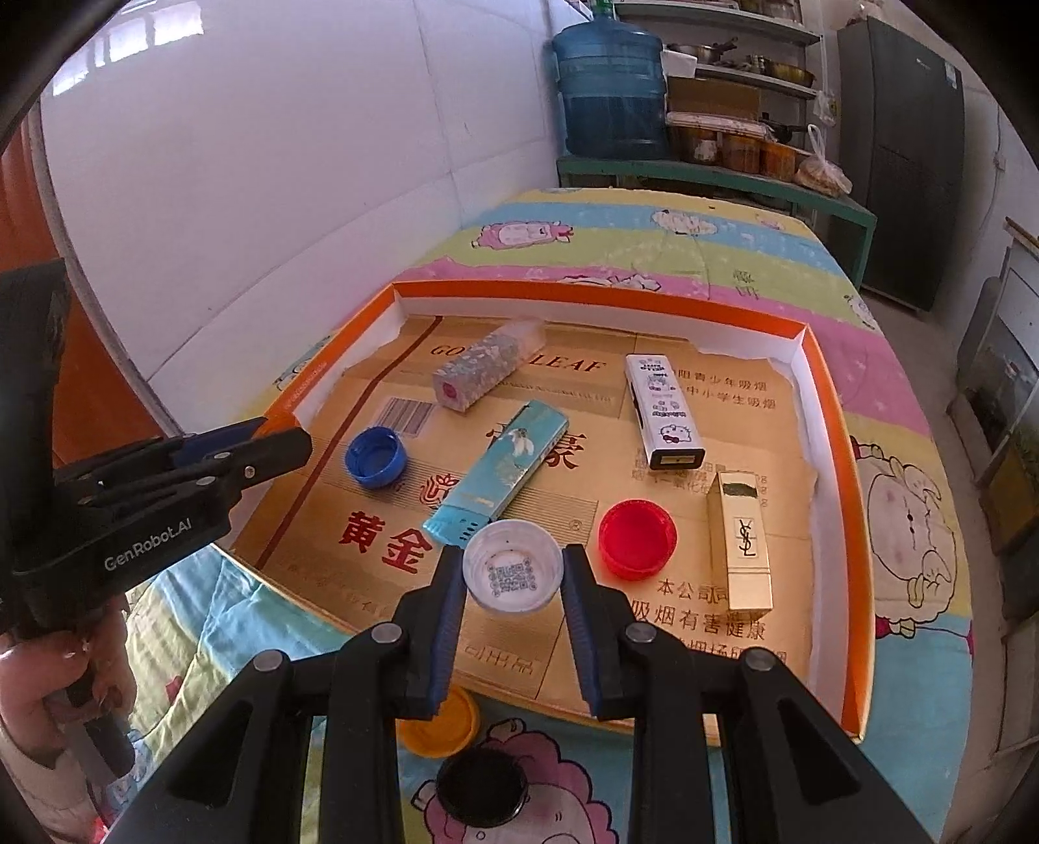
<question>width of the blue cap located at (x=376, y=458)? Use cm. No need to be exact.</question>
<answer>3 cm</answer>
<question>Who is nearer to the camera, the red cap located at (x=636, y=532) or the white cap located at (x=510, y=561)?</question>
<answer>the white cap</answer>
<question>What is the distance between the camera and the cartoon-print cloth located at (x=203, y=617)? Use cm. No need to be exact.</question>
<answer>15 cm</answer>
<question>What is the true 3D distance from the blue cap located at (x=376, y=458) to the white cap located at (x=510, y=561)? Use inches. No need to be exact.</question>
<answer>4 in</answer>
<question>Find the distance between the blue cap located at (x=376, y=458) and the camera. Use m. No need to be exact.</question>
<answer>0.19 m</answer>
